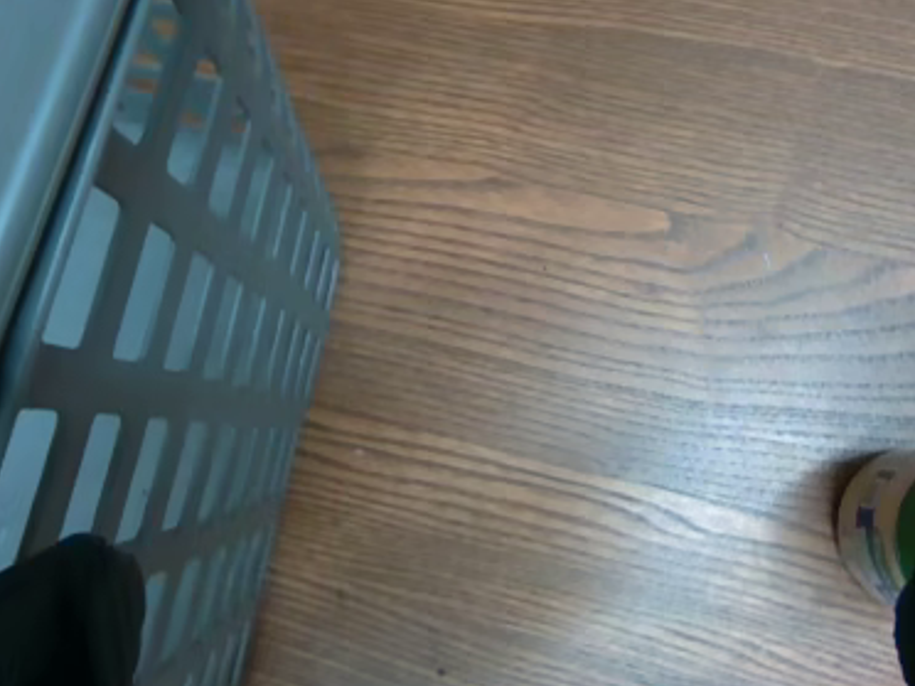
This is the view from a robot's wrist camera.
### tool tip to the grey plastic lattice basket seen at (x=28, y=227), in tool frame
Left: 5.0cm, up: 4.2cm, forward: 0.8cm.

